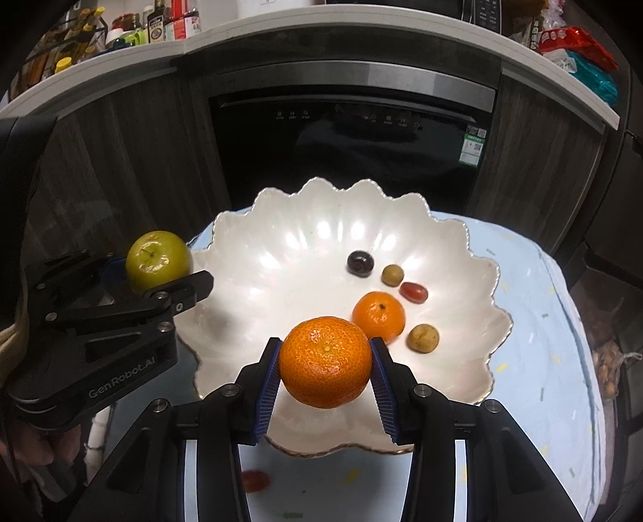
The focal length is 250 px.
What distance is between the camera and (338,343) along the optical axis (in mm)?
100

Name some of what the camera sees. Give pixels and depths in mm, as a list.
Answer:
- mandarin (324,361): 94 mm

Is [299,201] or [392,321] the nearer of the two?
[392,321]

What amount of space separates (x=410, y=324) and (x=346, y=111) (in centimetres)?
39.8

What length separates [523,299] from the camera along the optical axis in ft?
0.784

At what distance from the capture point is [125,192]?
0.316 metres

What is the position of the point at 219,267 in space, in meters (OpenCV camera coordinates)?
(-0.102, -0.010, 0.224)

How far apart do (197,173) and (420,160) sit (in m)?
0.513

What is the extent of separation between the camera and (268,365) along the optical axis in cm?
9.0

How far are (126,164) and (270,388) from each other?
46.3 centimetres

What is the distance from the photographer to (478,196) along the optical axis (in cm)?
44.6

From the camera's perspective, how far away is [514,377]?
7.07 inches

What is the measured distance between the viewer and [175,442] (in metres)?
0.053

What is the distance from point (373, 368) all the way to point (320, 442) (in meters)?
0.062

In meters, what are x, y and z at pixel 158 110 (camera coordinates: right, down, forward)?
(-0.329, -0.331, 0.319)

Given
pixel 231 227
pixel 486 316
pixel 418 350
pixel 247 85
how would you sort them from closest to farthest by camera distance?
pixel 486 316 → pixel 418 350 → pixel 231 227 → pixel 247 85

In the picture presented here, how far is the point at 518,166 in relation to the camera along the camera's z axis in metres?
0.359

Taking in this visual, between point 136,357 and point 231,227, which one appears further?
point 231,227
